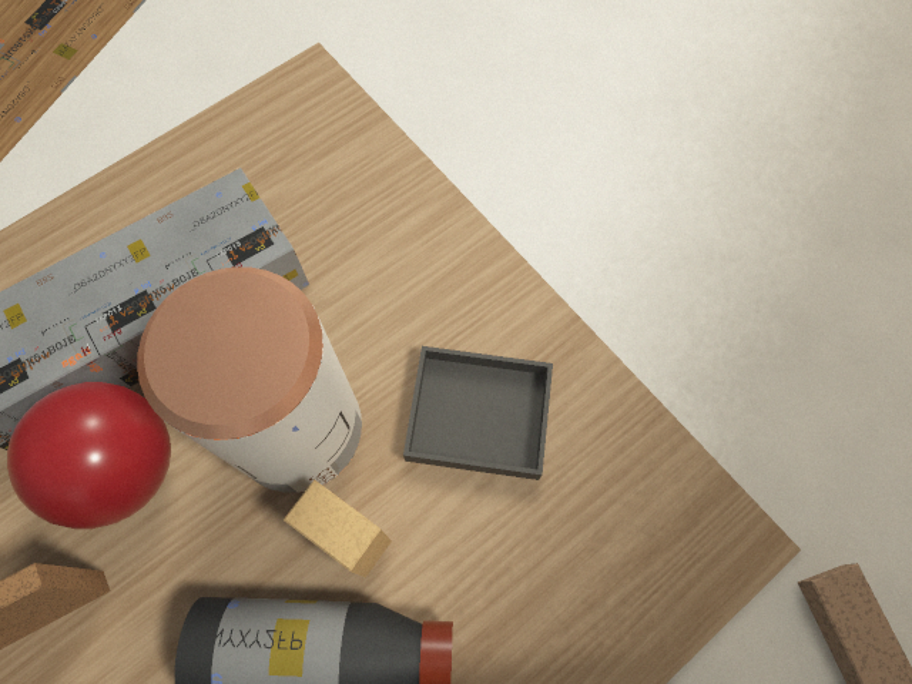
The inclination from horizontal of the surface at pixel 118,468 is 51 degrees.
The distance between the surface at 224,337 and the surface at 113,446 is 4 inches.
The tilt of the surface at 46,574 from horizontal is 90 degrees.
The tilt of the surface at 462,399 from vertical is 90 degrees.
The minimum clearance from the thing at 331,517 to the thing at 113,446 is 3 inches.
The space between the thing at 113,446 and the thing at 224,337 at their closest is 1 inch.
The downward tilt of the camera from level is 69 degrees.
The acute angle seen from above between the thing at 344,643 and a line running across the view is 2 degrees.
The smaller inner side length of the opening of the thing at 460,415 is 2 inches.
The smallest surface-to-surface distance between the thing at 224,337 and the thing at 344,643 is 2 inches.
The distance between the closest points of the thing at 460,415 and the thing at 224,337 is 1 inch.
